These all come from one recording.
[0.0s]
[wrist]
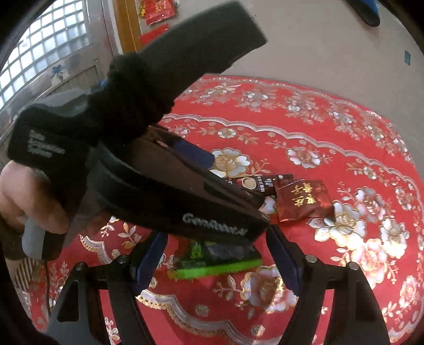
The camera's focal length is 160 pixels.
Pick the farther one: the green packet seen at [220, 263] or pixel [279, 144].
Pixel [279, 144].
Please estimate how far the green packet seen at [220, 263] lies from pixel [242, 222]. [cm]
4.7 centimetres.
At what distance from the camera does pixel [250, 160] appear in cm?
19.9 centimetres.
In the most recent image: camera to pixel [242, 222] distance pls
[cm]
7.7 centimetres.
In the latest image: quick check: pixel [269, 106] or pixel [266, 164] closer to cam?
Pixel [266, 164].
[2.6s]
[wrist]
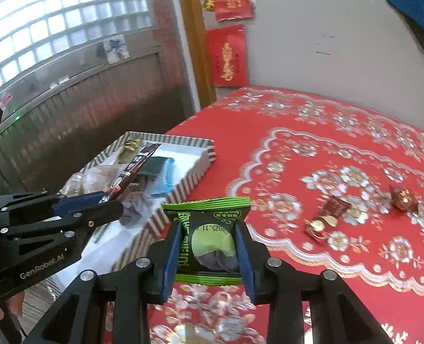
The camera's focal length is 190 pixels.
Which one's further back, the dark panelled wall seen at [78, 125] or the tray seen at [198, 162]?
The dark panelled wall.
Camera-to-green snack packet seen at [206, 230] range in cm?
10.8 centimetres.
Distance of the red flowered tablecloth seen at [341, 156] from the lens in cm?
29.6 centimetres.
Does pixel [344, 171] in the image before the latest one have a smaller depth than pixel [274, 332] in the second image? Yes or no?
No.
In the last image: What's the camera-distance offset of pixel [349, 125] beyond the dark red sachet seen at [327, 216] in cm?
18.0 centimetres.
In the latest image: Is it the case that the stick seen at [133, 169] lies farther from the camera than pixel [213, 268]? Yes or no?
Yes.
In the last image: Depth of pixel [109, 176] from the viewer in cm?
25.6 centimetres.
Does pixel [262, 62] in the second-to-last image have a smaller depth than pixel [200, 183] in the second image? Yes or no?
No.
